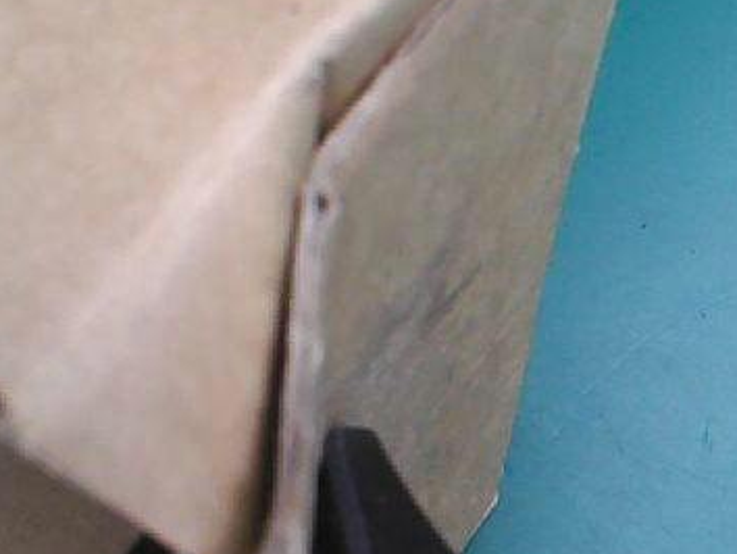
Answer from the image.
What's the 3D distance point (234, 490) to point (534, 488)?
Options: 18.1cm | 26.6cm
18.1cm

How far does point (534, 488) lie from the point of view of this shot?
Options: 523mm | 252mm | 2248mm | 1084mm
252mm

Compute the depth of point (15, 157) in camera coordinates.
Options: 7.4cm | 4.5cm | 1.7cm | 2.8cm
7.4cm

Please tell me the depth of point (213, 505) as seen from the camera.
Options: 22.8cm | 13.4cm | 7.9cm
7.9cm

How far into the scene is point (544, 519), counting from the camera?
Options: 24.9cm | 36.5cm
24.9cm

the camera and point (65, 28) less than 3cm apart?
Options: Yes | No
No

